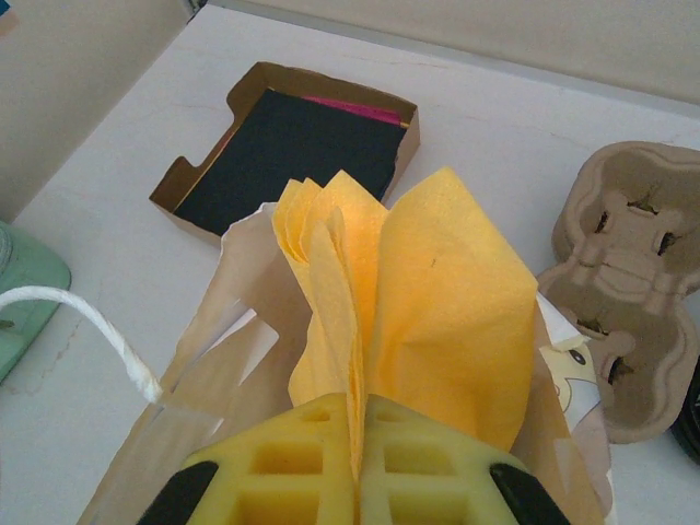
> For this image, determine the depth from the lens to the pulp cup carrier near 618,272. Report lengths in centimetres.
29.1 cm.
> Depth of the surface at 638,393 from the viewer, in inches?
10.9 in.
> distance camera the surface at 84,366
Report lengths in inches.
17.2 in.
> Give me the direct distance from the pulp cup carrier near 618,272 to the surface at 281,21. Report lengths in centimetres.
55.9 cm.
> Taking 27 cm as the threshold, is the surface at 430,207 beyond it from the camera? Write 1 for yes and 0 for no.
0
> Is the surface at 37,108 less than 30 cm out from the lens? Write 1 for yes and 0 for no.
0
